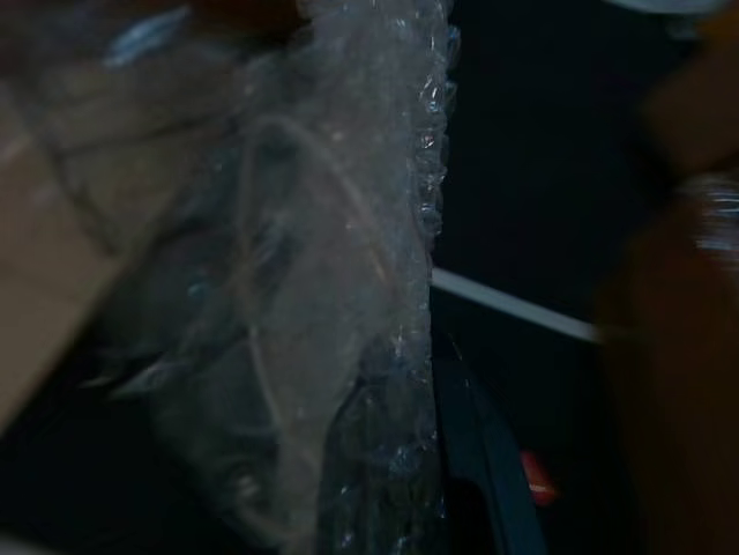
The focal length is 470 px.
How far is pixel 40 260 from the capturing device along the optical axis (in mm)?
813

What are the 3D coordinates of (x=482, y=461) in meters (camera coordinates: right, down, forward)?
(0.017, 0.030, 0.073)

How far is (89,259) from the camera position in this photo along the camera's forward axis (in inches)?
31.97

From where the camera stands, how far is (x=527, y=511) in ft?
0.225

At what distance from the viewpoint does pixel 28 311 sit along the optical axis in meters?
0.771

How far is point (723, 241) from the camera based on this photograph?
548 mm

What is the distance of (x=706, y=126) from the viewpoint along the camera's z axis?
0.917 meters

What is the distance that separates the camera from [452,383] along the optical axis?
0.081 m

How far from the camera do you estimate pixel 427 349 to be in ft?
0.293

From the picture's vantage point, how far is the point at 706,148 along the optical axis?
0.913 meters
